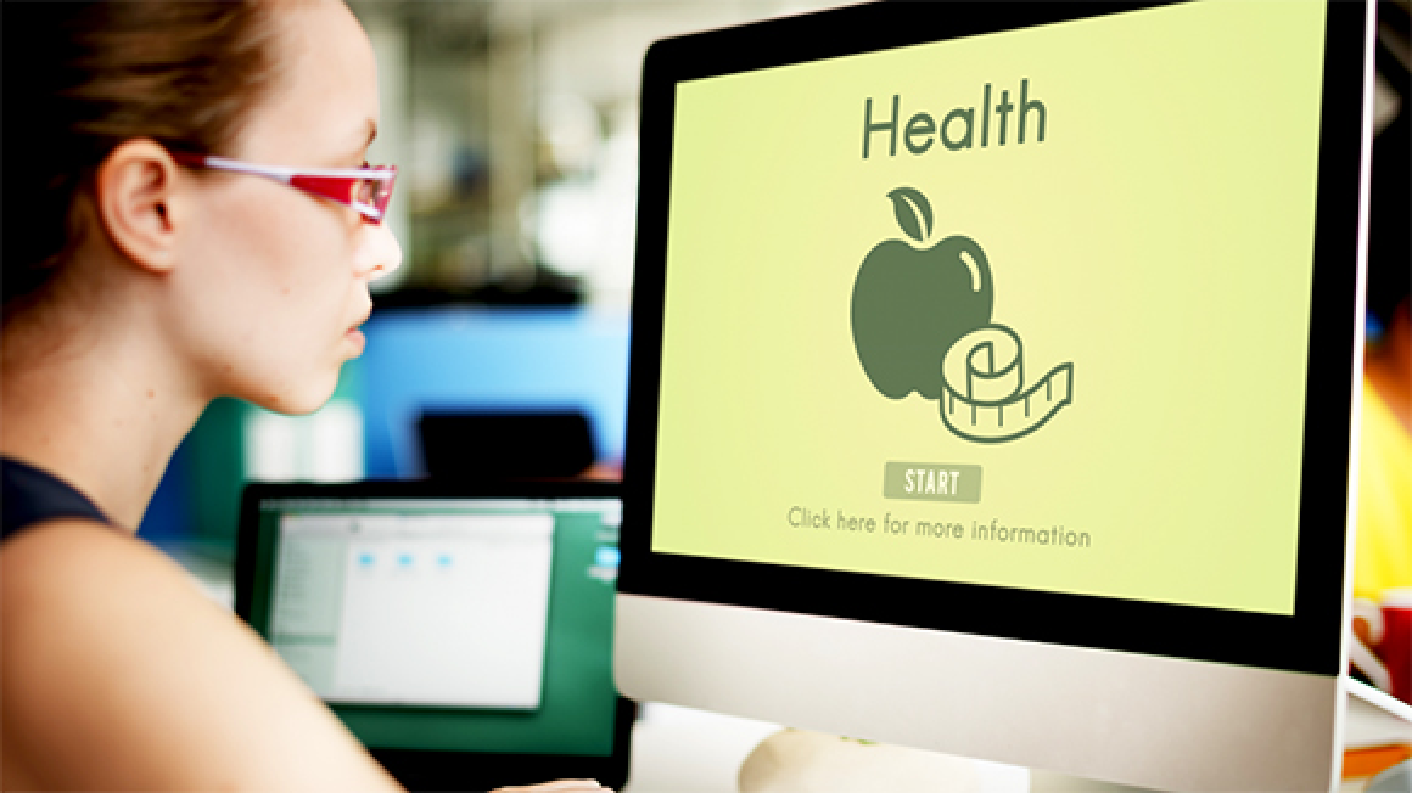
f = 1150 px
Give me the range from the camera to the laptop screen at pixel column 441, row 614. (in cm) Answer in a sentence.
The distance from the camera to the laptop screen at pixel column 441, row 614 is 78.9 cm.
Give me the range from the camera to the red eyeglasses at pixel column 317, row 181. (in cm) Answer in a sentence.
The distance from the camera to the red eyeglasses at pixel column 317, row 181 is 60.2 cm.
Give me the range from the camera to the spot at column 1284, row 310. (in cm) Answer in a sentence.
The distance from the camera to the spot at column 1284, row 310 is 52.7 cm.
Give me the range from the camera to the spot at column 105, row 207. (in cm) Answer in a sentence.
The distance from the camera to the spot at column 105, row 207 is 55.2 cm.
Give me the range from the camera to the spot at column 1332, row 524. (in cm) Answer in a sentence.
The distance from the camera to the spot at column 1332, row 524 is 51.1 cm.
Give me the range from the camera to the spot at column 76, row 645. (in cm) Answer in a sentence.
The distance from the camera to the spot at column 76, row 645 is 45.3 cm.
